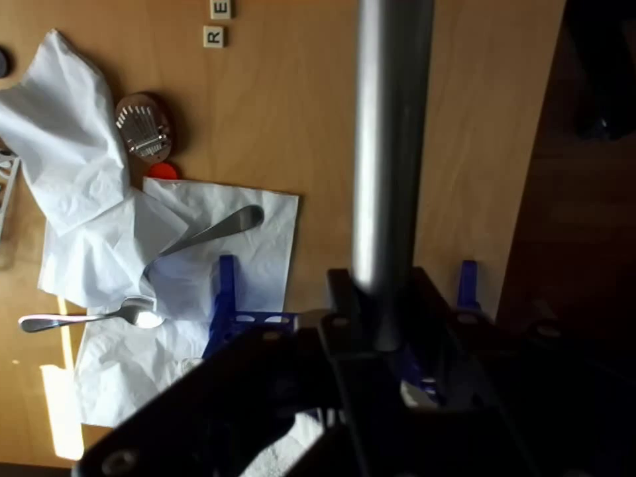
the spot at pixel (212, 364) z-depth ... 10.8 centimetres
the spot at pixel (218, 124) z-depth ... 48.7 centimetres
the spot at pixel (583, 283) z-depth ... 137.7 centimetres
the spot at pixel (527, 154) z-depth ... 48.9 centimetres
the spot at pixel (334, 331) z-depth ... 12.3 centimetres
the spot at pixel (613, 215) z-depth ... 130.6 centimetres
